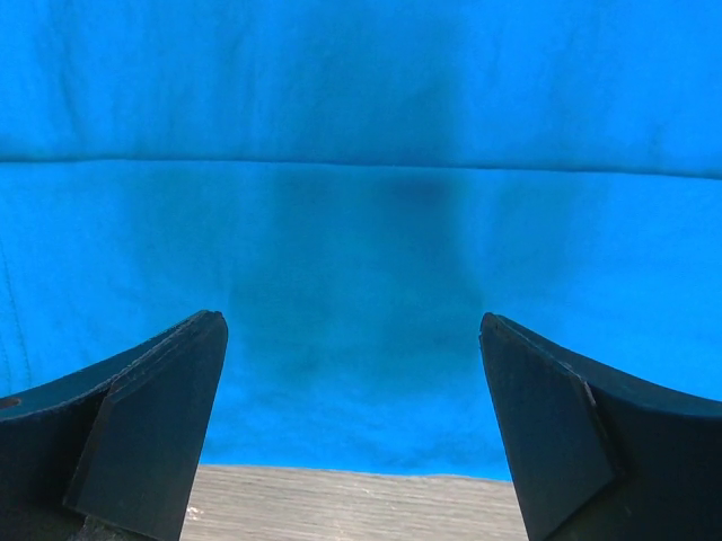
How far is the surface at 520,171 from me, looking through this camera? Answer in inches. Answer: 5.7 inches
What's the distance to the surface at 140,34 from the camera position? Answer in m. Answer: 0.138 metres
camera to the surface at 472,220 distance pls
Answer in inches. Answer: 5.9 inches
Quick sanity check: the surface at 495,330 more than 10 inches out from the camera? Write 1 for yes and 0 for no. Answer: 0
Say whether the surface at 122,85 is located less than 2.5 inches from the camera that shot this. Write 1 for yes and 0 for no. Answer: 0
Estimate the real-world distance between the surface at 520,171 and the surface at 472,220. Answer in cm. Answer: 2.2 centimetres
